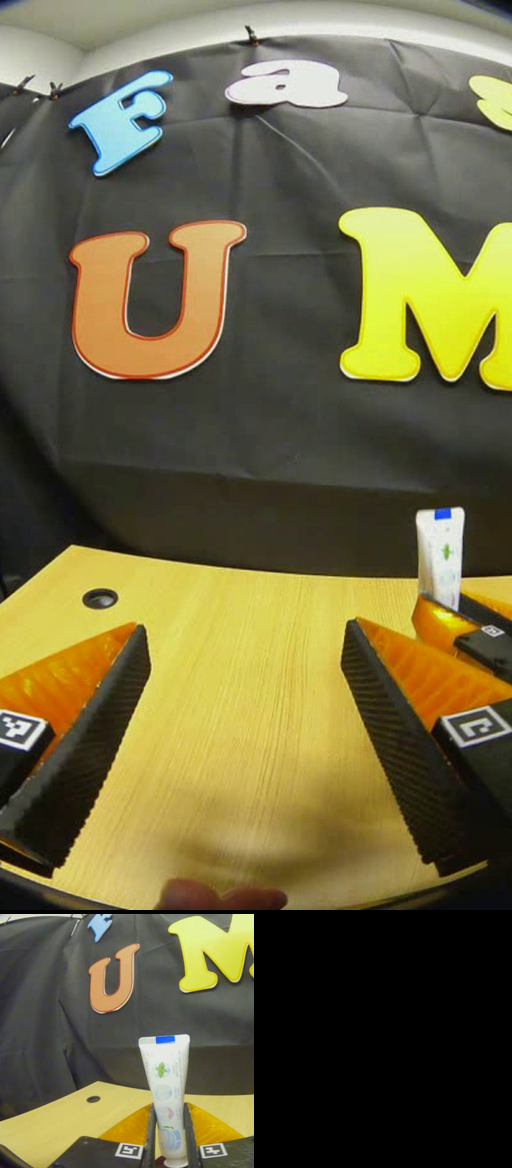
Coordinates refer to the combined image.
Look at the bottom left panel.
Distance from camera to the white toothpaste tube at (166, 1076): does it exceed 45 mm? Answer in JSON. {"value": true}
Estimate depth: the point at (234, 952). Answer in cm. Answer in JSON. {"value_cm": 26.4}
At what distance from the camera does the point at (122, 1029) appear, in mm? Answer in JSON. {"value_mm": 586}
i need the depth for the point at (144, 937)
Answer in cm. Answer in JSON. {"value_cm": 47.2}
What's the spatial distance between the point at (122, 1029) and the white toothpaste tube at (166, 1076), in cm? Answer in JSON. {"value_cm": 49.1}
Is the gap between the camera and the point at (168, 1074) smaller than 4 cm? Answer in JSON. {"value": false}
